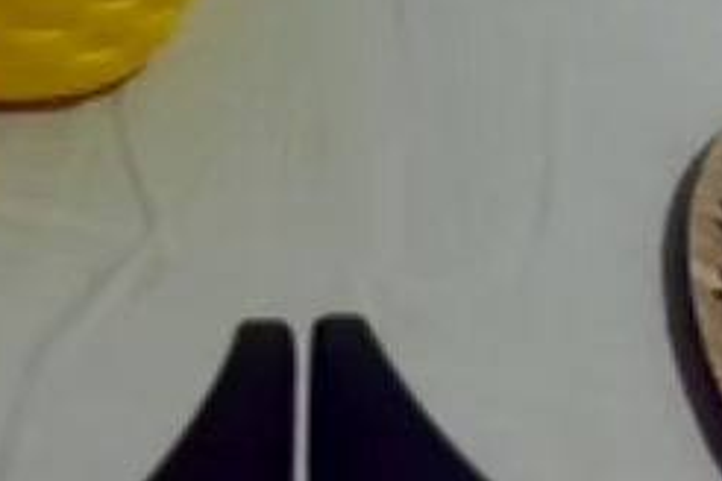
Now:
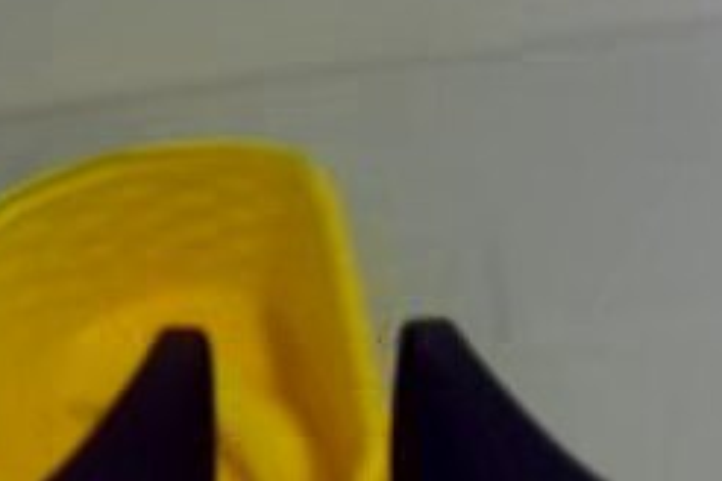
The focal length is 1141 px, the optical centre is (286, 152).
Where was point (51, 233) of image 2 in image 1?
out of view
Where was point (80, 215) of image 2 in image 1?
out of view
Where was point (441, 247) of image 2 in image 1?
out of view
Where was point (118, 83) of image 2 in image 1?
out of view
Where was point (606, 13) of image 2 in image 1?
out of view
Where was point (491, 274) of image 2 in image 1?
out of view
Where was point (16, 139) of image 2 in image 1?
out of view
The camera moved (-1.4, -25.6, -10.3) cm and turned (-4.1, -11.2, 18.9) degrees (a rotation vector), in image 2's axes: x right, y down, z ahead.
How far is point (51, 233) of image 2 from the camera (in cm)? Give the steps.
Match in image 1: out of view, so can't triangulate
Depth by eye ≈ 58.4 cm
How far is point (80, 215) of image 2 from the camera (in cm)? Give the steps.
Match in image 1: out of view, so can't triangulate
Depth by eye ≈ 59.0 cm
